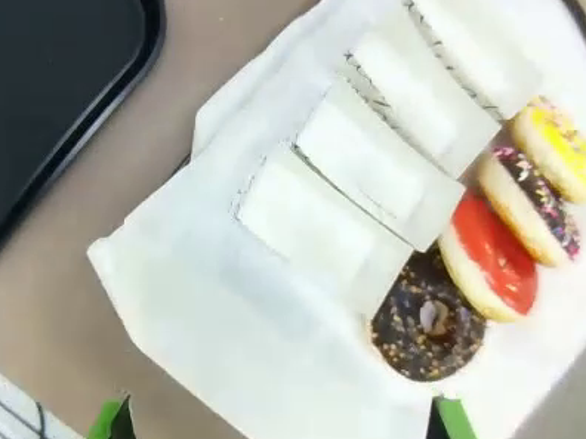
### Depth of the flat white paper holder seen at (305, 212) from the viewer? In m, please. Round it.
0.29 m

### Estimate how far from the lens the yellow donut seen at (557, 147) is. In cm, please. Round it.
29 cm

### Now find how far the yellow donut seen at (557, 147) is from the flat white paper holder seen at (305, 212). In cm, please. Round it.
15 cm

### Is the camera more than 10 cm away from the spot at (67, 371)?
yep

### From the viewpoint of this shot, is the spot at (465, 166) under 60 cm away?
yep

